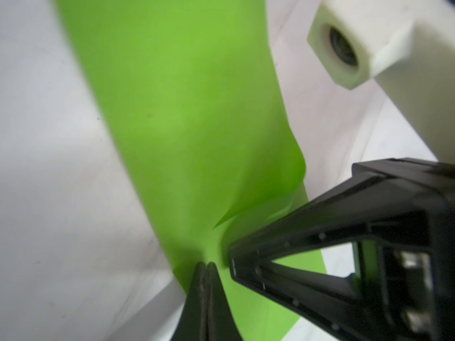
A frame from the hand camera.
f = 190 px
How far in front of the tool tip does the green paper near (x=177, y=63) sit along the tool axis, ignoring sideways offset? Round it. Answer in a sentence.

The forward offset of the green paper from the gripper's fingertips along the gripper's pointing direction is 3 centimetres.

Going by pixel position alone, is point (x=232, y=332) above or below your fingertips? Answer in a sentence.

Point (x=232, y=332) appears below the fingertips in the photo.

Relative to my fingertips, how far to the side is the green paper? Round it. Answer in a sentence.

Laterally, the green paper lies away from the gripper tips by 1 centimetre left.

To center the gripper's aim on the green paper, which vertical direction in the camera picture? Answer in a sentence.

To be aimed dead at the green paper, I should move in my camera view up.

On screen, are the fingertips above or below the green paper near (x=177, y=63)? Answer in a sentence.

The fingertips appear below the green paper near (x=177, y=63) in the shot.

